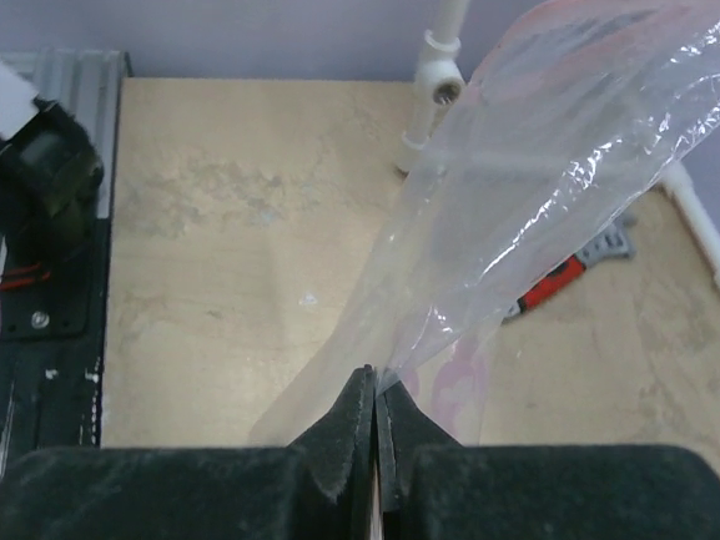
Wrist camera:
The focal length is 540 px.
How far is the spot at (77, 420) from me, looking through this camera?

About 0.433 m.

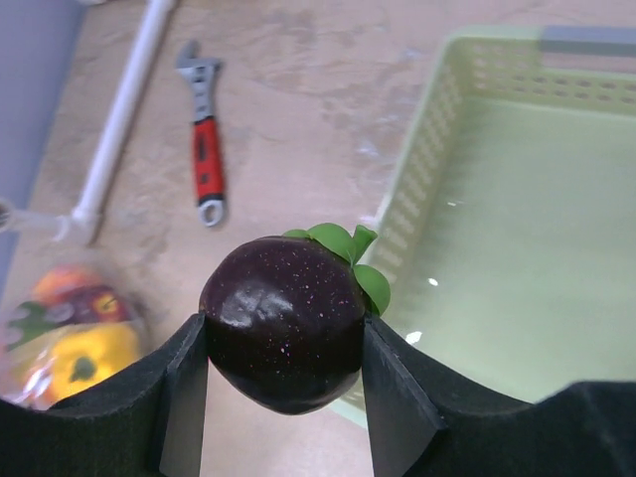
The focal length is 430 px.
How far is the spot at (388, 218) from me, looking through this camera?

About 0.324 m.

